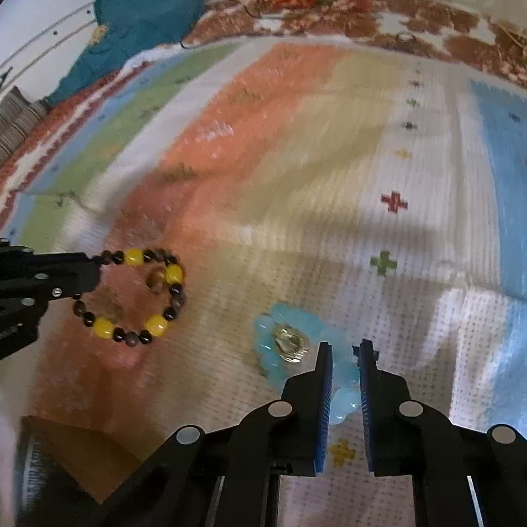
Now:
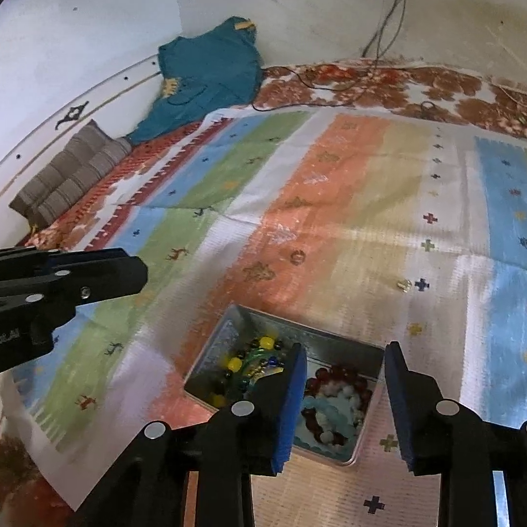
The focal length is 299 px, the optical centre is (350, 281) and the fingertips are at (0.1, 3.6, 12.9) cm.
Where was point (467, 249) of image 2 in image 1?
[461, 275]
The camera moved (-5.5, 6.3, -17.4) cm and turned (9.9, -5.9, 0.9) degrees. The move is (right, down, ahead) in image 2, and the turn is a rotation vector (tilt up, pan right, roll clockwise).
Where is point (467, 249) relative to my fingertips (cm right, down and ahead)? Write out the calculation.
In image 1: (461, 275)
Lens distortion: small
With the camera's turn undone = (461, 275) rotated by (-9.9, 5.9, -0.9) degrees = (499, 326)
Disparity in y = 326 - 249 = 77 px
Pixels from centre = 326 - 281 = 45 px
Depth = (focal length · move down - pixels from centre · move ahead) / disparity = (299 · 6.3 - 45 · (-17.4)) / 77 = (1883.7 - (-783)) / 77 = 2666.7 / 77 = 34.6 cm
Right of the camera ≈ 14.4 cm
Down from the camera ≈ -3.9 cm
Offset = (right, down, depth) - fingertips = (14.4, -3.9, 34.6) - (0.1, 3.6, 12.9) = (14.3, -7.5, 21.7) cm
If I closed now, would that point be between the fingertips? no
